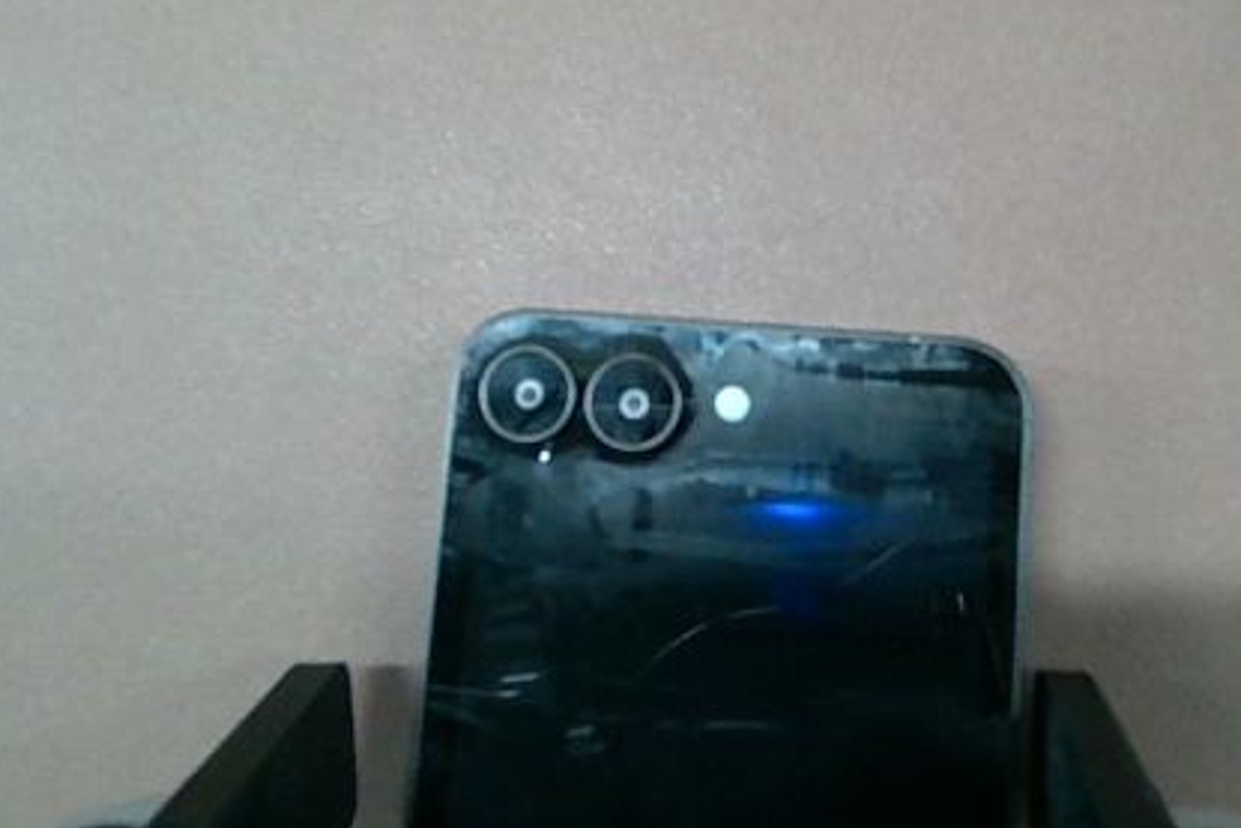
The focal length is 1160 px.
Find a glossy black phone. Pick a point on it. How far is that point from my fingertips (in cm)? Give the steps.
Where the fingertips would meet: pixel (702, 701), depth ≈ 16.4 cm
Glossy black phone: pixel (722, 724), depth ≈ 14.3 cm
Ahead = object depth - fingertip depth = 14.3 - 16.4 = -2.1 cm
Right of the fingertips ≈ 0.4 cm
Down from the fingertips ≈ -0.5 cm
Straight-line distance = sqrt(ahead^2 + right^2 + down^2) = sqrt((-2.1)^2 + 0.4^2 + (-0.5)^2) = 2.2 cm
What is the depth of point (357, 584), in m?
0.160
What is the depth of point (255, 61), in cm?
17.2
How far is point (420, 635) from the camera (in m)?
0.158
